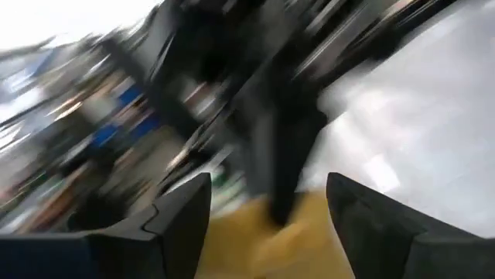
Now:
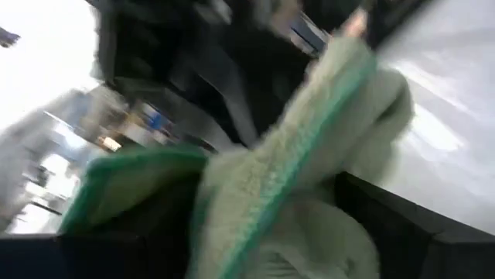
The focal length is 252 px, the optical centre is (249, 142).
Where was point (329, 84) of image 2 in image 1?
moved
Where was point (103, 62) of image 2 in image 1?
moved
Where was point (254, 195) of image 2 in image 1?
moved
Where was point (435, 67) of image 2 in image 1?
[363, 100]
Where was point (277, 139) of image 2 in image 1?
moved
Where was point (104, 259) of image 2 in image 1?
on the gripper
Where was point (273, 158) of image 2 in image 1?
moved
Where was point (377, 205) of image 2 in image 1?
on the gripper
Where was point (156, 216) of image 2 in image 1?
on the gripper
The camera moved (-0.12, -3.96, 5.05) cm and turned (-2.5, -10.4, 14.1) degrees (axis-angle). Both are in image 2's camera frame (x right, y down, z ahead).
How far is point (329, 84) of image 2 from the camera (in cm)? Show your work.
In image 1: it moved, so can't triangulate
Depth by eye ≈ 7.6 cm
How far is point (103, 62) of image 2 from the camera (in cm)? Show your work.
In image 1: it moved, so can't triangulate
Depth by eye ≈ 13.9 cm
